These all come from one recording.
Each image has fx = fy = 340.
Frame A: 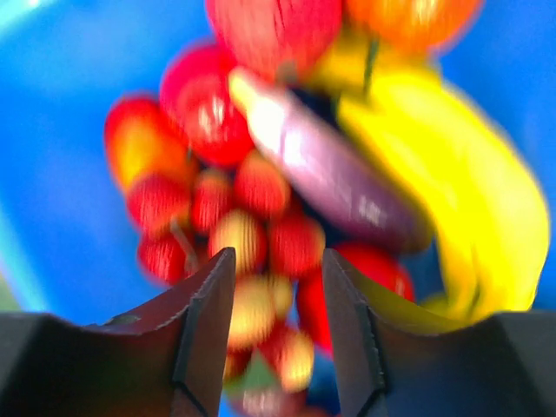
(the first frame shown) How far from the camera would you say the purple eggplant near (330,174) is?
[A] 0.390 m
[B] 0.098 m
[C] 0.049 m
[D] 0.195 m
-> [D]
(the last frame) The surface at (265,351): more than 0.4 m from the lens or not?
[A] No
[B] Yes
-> [A]
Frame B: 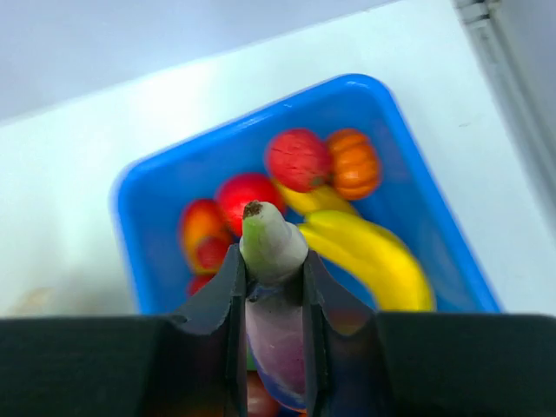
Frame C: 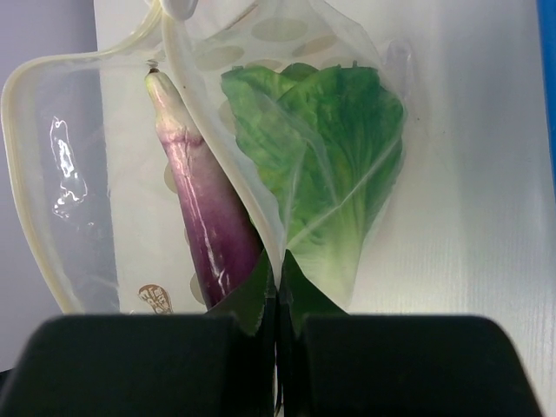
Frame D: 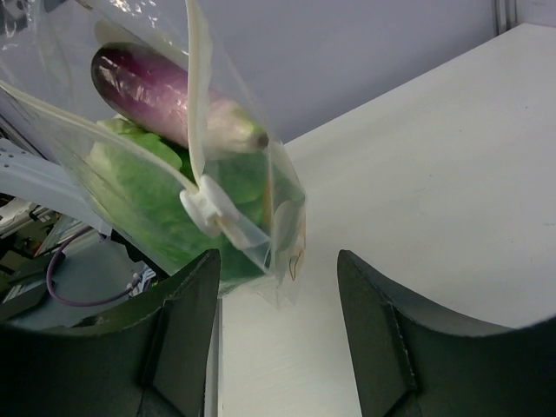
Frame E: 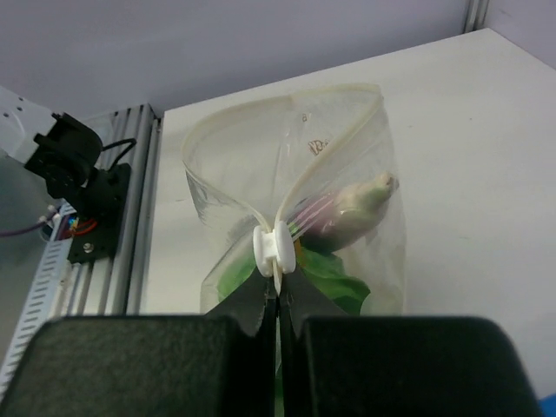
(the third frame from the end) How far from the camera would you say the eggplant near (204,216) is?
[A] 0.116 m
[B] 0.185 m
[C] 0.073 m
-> [B]
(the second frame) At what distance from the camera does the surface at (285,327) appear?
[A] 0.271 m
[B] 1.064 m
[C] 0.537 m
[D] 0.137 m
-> [D]
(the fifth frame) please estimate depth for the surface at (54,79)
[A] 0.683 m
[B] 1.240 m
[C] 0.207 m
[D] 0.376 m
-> [A]
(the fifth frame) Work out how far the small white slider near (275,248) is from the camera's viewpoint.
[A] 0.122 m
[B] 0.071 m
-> [A]
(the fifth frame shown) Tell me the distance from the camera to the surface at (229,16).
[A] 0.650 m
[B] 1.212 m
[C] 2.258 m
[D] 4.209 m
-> [A]
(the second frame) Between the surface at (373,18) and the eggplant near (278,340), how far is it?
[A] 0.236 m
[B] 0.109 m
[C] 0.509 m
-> [C]
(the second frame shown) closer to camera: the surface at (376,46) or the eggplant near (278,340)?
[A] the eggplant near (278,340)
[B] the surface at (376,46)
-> [A]
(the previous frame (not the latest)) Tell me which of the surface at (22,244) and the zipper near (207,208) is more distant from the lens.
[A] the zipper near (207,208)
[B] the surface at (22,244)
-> [B]
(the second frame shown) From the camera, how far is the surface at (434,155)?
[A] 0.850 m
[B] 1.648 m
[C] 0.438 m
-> [C]
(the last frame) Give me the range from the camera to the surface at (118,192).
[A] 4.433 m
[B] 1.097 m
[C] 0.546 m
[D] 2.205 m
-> [C]
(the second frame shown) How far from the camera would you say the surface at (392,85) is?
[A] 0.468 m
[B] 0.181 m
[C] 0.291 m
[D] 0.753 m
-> [A]
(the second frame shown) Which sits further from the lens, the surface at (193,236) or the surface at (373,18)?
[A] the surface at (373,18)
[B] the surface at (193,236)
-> [A]
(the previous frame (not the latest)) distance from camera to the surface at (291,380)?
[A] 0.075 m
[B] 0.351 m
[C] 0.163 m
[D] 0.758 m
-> [B]
